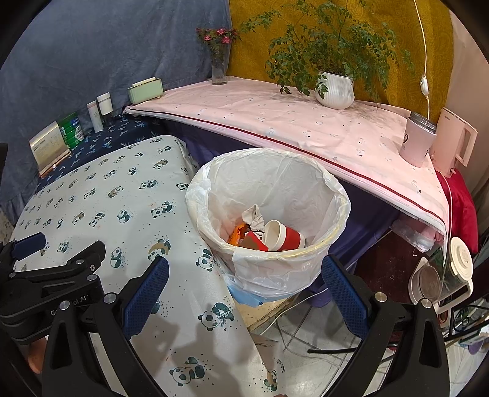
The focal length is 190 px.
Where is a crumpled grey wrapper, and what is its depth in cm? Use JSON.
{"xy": [253, 215], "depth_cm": 41.0}
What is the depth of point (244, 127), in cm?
41.5
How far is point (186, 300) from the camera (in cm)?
17.7
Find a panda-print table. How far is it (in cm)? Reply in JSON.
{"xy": [107, 195], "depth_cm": 31.2}
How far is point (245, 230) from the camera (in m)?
0.410
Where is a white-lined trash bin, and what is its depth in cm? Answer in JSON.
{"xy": [309, 269], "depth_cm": 24.4}
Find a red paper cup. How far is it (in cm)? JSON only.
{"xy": [284, 236], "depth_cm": 37.5}
